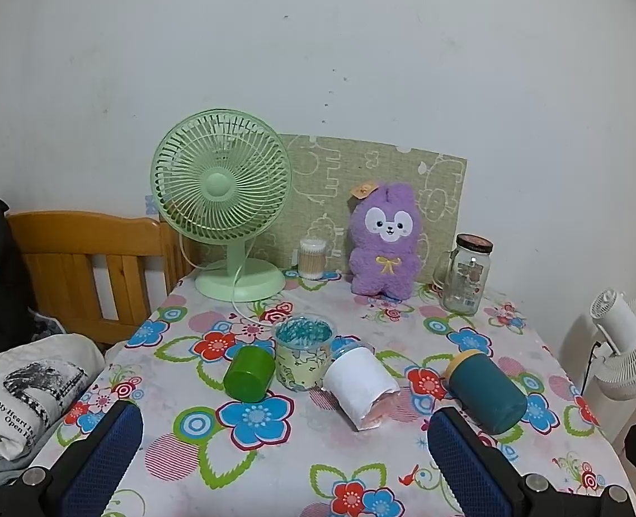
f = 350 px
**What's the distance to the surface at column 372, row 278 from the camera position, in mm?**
approx. 643 millimetres

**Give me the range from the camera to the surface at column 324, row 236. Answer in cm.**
approx. 73.7 centimetres

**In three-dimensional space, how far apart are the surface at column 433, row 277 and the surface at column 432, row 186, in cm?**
approx. 20.6 centimetres

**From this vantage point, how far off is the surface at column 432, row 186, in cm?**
approx. 69.2 centimetres

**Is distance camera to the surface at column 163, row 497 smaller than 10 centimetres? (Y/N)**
N

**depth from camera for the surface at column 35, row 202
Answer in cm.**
approx. 70.2 centimetres

